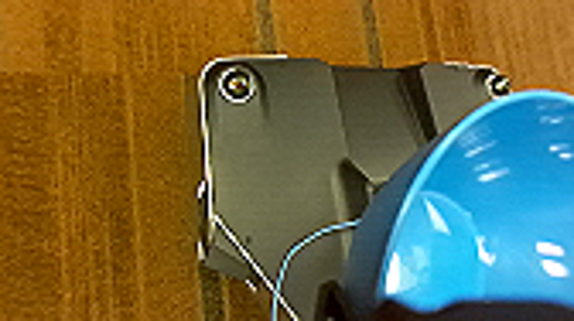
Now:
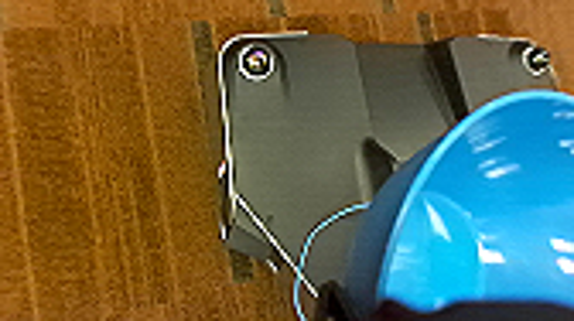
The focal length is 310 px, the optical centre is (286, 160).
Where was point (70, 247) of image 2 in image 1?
[36, 304]
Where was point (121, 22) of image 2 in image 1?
[113, 70]
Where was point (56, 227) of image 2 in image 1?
[24, 281]
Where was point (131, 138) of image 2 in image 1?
[113, 190]
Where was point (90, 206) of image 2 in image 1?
[63, 260]
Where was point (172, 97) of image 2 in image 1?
[159, 149]
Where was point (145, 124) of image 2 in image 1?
[129, 176]
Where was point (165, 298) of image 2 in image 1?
out of view
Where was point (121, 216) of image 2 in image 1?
[95, 272]
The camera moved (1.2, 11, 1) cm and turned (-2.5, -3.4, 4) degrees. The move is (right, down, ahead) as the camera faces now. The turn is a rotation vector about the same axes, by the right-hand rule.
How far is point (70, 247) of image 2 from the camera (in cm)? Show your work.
In image 1: (36, 304)
Lens distortion: small
Without the rotation = (36, 304) rotated by (2.5, 3.4, -4) degrees = (79, 297)
Parallax in y = 297 - 247 = 50 px
Pixels from centre = 297 - 160 = 137 px
Depth = (focal length × move down - pixels from centre × move ahead) / parallax = (310 × 11 - 137 × 1) / 50 = (3410 - 137) / 50 = 3273 / 50 = 65.5 cm
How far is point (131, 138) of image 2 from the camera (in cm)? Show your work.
In image 1: (113, 190)
Lens distortion: small
Without the rotation = (113, 190) rotated by (2.5, 3.4, -4) degrees = (139, 187)
Parallax in y = 187 - 138 = 49 px
Pixels from centre = 187 - 160 = 27 px
Depth = (focal length × move down - pixels from centre × move ahead) / parallax = (310 × 11 - 27 × 1) / 49 = (3410 - 27) / 49 = 3383 / 49 = 69.0 cm
